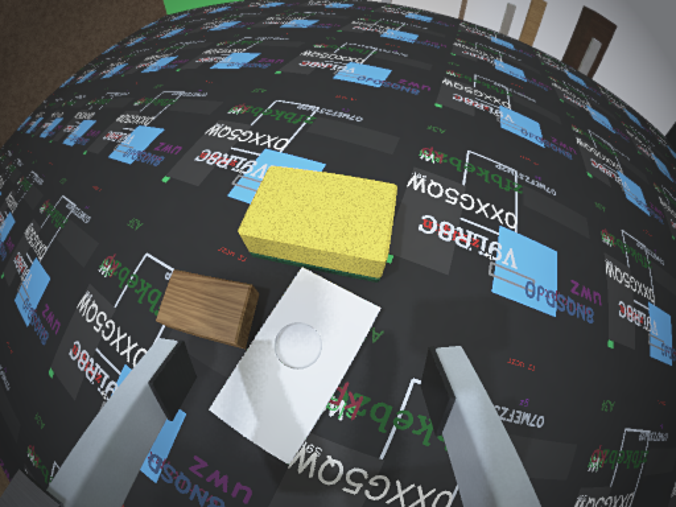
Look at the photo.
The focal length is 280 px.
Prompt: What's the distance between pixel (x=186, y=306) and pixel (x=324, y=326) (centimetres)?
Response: Around 8.1 cm.

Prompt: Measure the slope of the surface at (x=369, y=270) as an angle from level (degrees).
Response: Around 89°.

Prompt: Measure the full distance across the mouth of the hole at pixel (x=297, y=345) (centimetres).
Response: Around 2.6 cm.

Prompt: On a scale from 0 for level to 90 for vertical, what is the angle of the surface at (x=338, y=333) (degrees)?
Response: Around 0°.

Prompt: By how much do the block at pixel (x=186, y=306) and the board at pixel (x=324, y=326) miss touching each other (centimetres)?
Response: Around 0.4 cm.

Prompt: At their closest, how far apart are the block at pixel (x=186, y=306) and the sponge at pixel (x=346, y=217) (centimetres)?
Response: Around 2.4 cm.

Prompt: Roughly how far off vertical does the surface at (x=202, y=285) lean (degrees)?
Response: Around 90°.

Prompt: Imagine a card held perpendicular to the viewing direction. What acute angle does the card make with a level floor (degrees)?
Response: Around 28°.

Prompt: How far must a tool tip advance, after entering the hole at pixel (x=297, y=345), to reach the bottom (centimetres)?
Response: Around 0.5 cm.

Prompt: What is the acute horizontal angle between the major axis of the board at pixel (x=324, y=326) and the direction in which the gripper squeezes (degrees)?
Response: Around 61°.

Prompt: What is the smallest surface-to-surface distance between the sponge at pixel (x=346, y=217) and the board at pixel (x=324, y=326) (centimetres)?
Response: Around 0.3 cm.

